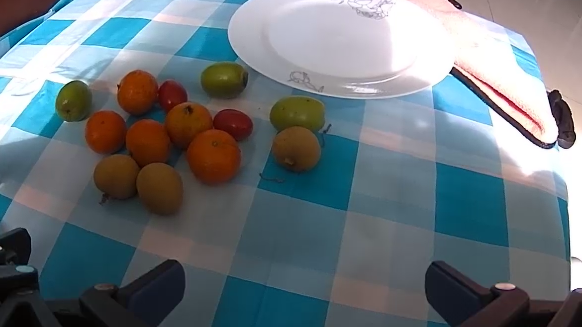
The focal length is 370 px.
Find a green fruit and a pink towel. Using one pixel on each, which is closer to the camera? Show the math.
Green fruit: pixel (291, 111), depth ≈ 23.6 cm
Pink towel: pixel (484, 63), depth ≈ 29.7 cm
Depths: 23.6 < 29.7
Answer: green fruit
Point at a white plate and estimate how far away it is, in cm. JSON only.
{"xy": [333, 39], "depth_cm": 32.3}
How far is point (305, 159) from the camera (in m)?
0.223
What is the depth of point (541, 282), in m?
0.205
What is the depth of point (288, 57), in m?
0.300
